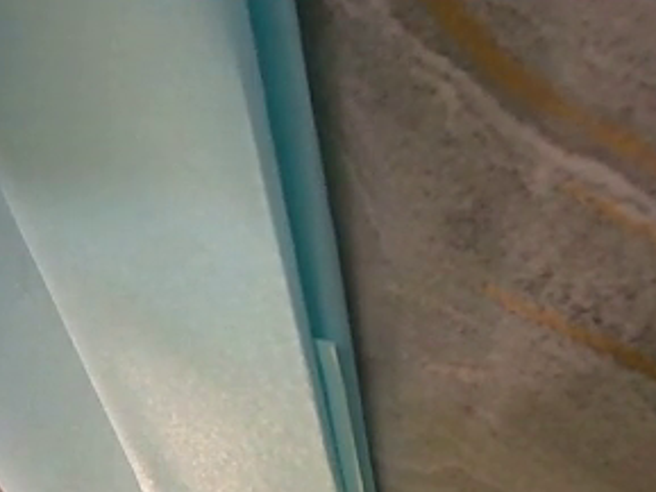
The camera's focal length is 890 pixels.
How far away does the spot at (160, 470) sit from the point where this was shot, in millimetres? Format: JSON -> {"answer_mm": 94}
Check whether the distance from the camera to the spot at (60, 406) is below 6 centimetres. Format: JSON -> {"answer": false}
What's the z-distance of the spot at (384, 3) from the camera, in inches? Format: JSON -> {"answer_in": 2.5}
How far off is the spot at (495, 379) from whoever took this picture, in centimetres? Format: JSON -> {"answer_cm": 6.4}
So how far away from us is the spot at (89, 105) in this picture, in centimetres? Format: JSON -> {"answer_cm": 8.7}
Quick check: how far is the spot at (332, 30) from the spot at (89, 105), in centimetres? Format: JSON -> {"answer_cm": 3.2}
